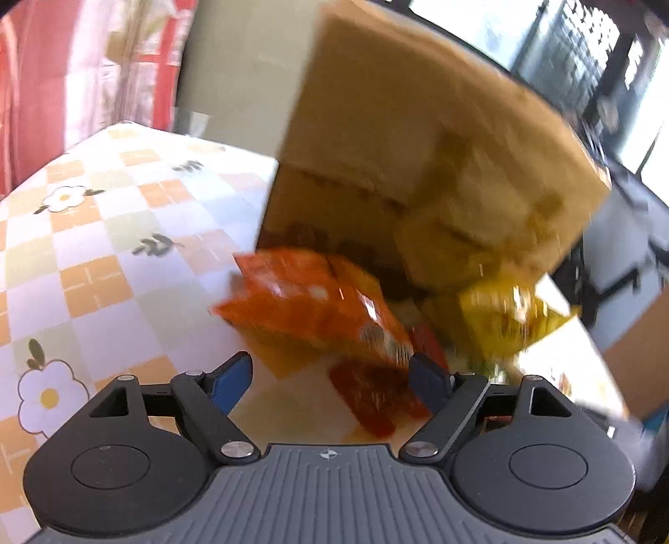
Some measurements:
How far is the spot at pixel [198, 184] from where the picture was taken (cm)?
33.9
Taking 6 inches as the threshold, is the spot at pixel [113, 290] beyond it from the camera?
yep
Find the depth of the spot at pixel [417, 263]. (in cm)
24.1
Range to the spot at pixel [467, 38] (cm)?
111.6
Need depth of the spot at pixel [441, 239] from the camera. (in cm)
24.0
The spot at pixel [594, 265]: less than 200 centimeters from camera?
yep
